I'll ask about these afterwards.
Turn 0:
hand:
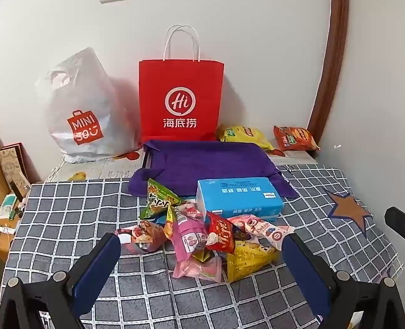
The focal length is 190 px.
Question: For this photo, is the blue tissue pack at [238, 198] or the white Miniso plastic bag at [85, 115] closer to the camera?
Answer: the blue tissue pack

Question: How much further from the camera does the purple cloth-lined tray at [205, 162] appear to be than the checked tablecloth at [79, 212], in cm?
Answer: 20.0 cm

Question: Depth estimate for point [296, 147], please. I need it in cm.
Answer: 67.8 cm

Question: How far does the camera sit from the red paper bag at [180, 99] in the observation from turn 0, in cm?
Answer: 51.5 cm

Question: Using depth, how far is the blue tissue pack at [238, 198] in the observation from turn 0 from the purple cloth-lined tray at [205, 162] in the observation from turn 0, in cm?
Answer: 21.5 cm

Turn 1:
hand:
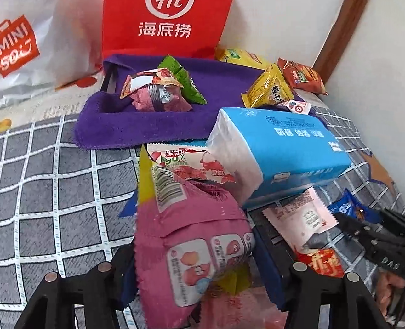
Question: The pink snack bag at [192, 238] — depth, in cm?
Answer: 8.5 cm

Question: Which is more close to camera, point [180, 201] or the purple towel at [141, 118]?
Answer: point [180, 201]

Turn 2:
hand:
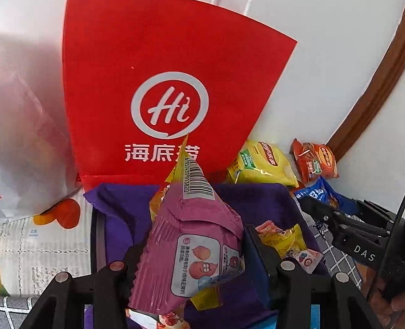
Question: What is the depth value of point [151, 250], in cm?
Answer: 7.6 cm

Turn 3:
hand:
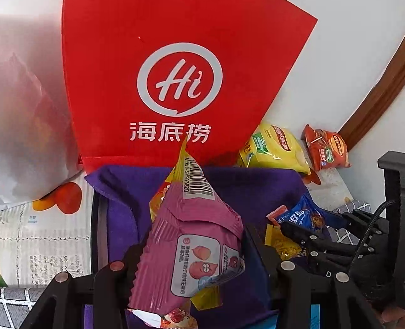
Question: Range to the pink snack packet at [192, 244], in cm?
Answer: 7.9 cm

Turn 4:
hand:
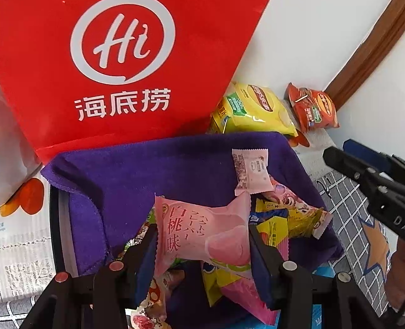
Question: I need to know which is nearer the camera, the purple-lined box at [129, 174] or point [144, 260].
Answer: point [144, 260]

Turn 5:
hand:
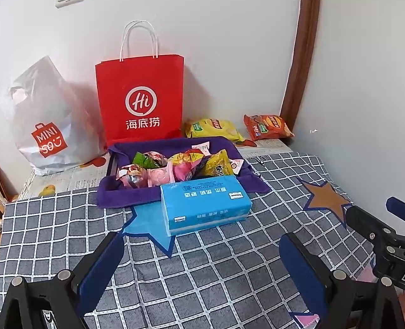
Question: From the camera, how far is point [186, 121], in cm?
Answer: 66.9 cm

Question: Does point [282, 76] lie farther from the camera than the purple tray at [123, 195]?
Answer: yes

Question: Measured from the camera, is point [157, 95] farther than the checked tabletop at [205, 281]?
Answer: yes

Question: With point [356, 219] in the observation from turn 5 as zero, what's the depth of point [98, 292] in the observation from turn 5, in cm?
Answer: -5.1 cm

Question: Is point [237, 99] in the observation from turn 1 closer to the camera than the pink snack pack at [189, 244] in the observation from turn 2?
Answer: no

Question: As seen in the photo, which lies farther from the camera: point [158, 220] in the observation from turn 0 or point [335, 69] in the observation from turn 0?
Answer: point [335, 69] in the observation from turn 0

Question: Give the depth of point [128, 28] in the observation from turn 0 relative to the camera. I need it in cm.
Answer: 44.1 cm

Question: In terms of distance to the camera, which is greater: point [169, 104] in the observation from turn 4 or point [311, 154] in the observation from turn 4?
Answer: point [311, 154] in the observation from turn 4

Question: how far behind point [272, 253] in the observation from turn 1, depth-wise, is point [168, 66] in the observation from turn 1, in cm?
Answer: 13.4 cm

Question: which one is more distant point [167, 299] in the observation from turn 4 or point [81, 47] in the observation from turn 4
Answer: point [167, 299] in the observation from turn 4

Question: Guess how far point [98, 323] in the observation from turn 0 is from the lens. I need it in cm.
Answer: 17.0 cm

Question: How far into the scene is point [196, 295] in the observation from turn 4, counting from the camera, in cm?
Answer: 16.3 cm

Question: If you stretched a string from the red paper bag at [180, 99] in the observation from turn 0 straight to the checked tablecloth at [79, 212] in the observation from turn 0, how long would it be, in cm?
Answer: 38.3 cm

